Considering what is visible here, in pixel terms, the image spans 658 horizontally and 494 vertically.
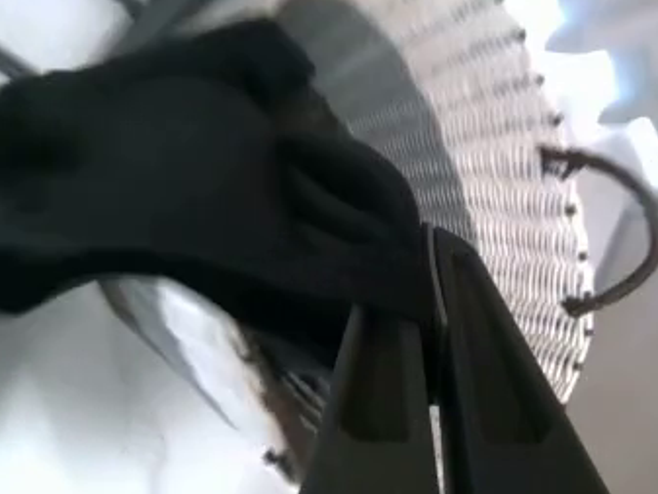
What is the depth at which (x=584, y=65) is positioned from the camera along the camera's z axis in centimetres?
103.5

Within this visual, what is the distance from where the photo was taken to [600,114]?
111.5cm

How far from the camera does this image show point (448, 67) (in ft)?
1.758

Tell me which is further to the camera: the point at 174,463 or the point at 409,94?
the point at 174,463

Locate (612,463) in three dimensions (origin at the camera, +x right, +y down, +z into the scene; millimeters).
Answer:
(492, 377, 1061)

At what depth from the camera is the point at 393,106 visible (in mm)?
616

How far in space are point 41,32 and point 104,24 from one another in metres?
0.066

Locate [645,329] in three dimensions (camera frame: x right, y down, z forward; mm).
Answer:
(579, 150, 1122)

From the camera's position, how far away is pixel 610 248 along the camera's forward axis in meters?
1.226

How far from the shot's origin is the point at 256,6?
376 millimetres

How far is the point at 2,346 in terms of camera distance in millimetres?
720

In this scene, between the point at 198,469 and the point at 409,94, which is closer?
the point at 409,94

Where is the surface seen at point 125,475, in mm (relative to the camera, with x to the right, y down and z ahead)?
(-258, 291, 811)

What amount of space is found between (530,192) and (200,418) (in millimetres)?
537

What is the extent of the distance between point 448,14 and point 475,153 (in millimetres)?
132

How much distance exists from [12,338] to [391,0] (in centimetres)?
54.6

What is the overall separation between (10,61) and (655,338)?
1072 mm

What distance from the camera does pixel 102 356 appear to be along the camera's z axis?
774 mm

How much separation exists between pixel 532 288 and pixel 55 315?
530 mm

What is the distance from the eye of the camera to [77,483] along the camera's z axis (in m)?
0.783
